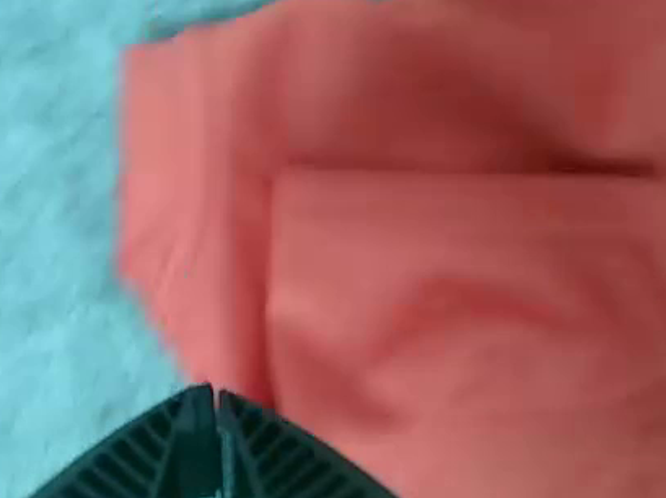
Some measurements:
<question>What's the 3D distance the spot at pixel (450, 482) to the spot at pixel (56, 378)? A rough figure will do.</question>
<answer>My estimate is 13cm.</answer>
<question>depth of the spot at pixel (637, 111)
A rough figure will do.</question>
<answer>Around 22cm.</answer>
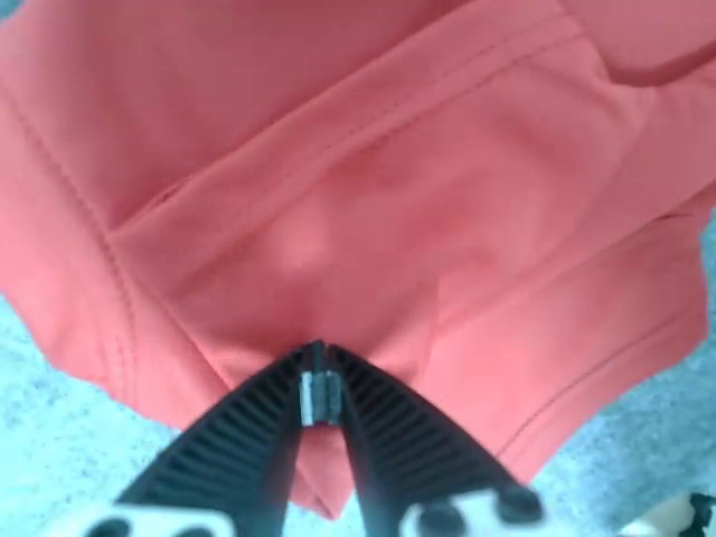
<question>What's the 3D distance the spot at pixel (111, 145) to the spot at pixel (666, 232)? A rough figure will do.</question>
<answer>My estimate is 15cm.</answer>
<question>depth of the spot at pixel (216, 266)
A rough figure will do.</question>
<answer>Around 12cm.</answer>
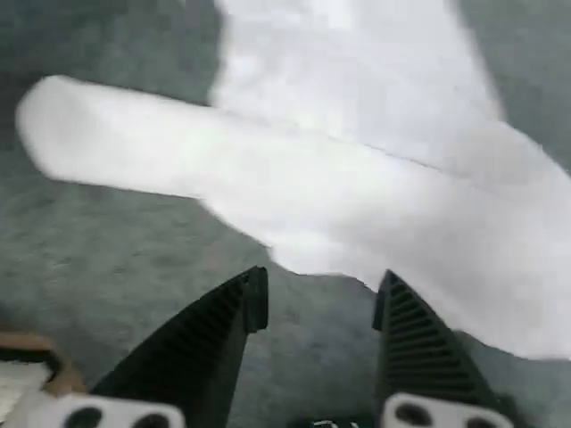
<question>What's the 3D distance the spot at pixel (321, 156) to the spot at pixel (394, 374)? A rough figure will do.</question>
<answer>My estimate is 16cm.</answer>
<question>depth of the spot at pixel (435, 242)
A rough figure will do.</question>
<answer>Around 26cm.</answer>
